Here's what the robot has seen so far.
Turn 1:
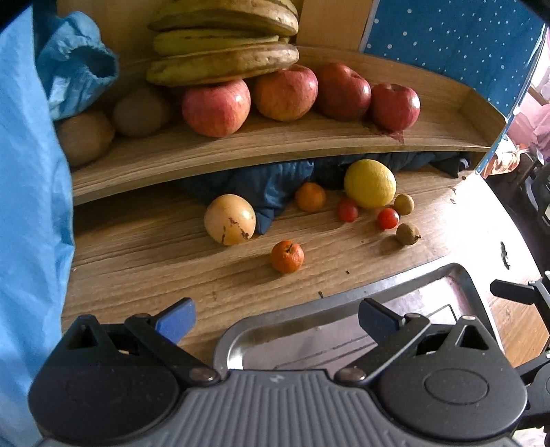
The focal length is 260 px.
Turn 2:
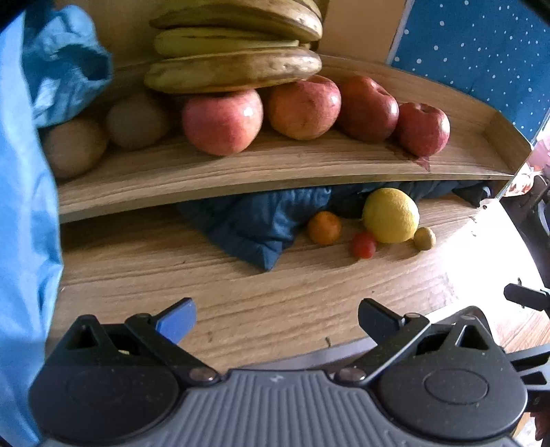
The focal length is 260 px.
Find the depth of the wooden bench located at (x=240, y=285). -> 0.211 m
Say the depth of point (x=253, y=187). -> 0.193 m
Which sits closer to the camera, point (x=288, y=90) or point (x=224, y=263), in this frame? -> point (x=288, y=90)
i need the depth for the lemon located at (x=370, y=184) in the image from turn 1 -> 0.253 m
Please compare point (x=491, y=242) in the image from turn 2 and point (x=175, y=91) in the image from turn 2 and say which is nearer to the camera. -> point (x=175, y=91) in the image from turn 2
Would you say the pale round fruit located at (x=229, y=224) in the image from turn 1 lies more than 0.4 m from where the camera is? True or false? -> false
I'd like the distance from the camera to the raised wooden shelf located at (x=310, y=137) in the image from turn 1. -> 0.241 m
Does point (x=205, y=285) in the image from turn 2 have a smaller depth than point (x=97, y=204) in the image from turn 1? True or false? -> true
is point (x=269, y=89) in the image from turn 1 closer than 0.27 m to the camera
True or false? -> true
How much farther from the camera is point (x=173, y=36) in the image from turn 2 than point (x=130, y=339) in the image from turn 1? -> 0.056 m
